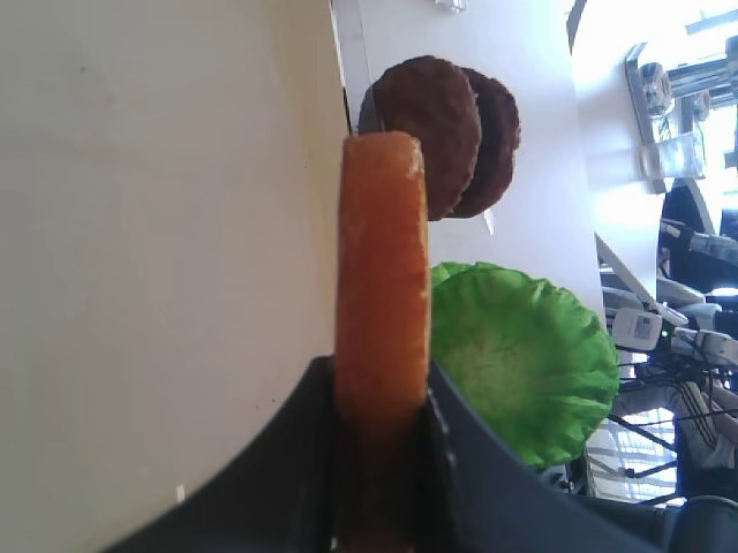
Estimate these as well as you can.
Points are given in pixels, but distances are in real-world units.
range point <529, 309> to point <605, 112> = 31.8 in
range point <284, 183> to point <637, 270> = 36.7 in
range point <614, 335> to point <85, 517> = 45.2 in
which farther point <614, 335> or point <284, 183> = point <614, 335>
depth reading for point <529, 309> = 12.3 in
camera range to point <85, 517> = 8.1 in
